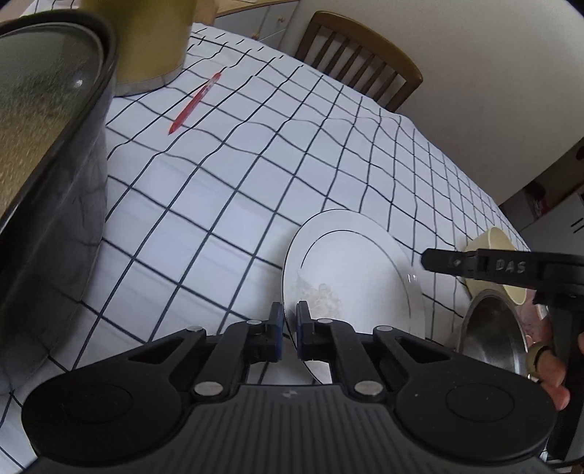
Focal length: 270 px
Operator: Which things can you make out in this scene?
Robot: Plate, patterned tablecloth, wooden chair, metal containers, thin red object, part of a hand, black gripper
Operator: how much farther is the steel bowl at (492, 331) compared to the white plate at (350, 262)
Robot: 4.2 centimetres more distance.
Operator: The point at (277, 233) is less than 14 centimetres from camera, true? True or false?
Robot: False
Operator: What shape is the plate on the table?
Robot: Round
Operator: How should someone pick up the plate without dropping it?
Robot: Grip it firmly by the rim
